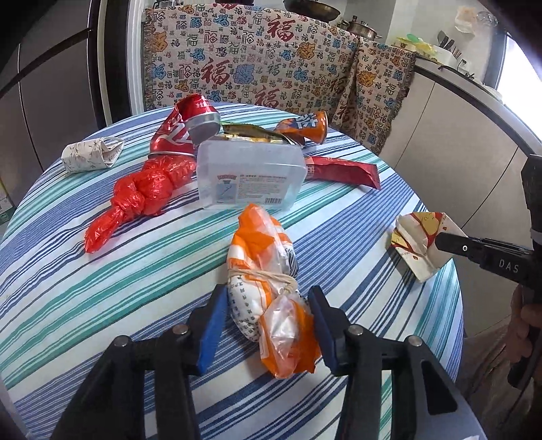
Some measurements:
required jaw opening for the knotted orange-and-white plastic bag @ (x=270, y=312) - 39 millimeters
the twisted red plastic bag @ (x=144, y=191) or the knotted orange-and-white plastic bag @ (x=270, y=312) in front - The knotted orange-and-white plastic bag
distance from the twisted red plastic bag @ (x=144, y=191) to the crushed red can @ (x=192, y=121) - 81 millimeters
